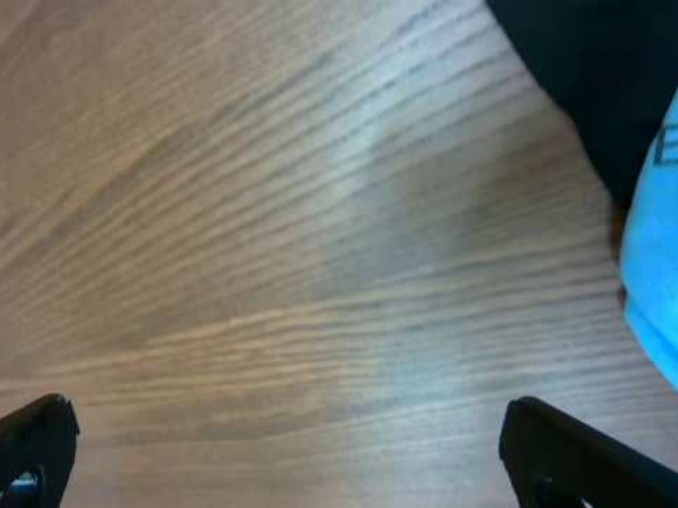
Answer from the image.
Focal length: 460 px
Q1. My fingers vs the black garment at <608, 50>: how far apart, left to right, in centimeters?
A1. Right by 11.8cm

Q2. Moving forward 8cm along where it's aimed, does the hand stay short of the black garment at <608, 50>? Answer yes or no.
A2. Yes

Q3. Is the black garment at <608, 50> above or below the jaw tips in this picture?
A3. Above

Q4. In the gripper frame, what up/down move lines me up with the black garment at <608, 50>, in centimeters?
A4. Up by 6.9cm

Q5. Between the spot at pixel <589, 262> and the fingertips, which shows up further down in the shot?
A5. The fingertips

